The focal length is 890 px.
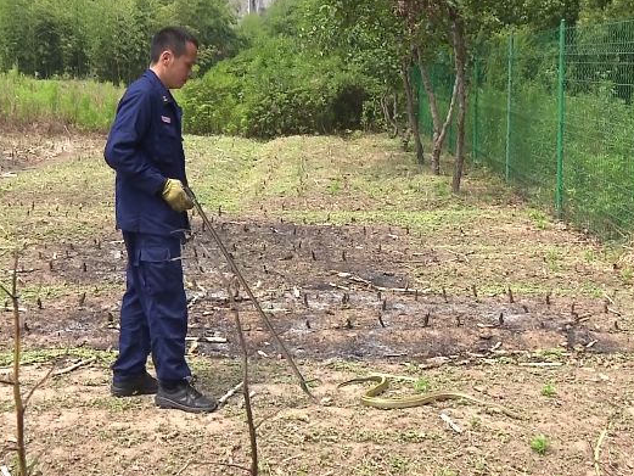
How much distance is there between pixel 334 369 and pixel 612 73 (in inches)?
178

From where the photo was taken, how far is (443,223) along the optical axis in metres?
8.92

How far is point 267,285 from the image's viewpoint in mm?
6394

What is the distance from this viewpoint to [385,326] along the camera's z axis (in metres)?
5.34

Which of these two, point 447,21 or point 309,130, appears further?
point 309,130

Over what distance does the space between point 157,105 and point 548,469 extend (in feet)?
7.41

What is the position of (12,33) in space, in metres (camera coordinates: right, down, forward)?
(-10.06, -6.76, 29.10)

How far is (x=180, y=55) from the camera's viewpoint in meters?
4.01

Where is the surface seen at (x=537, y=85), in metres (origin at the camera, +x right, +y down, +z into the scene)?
(2.51, -1.73, 10.17)

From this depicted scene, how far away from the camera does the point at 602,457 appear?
365cm

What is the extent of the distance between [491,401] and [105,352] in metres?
2.11

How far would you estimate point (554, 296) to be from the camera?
6124mm

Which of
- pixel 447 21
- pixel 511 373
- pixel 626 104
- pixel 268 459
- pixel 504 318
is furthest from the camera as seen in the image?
pixel 447 21

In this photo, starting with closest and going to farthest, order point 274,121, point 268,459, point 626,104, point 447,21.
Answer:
point 268,459, point 626,104, point 447,21, point 274,121

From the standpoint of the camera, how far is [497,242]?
8.03m

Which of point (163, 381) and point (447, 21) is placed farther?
point (447, 21)

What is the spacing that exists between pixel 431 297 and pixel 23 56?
1027 inches

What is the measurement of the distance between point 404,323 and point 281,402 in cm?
149

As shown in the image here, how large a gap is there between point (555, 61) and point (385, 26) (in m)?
3.23

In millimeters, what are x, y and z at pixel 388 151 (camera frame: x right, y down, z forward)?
(1277, -1539, 15855)

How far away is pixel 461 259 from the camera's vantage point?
729cm

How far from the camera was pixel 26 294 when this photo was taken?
6.06 m

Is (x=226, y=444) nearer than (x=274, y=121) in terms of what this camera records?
Yes
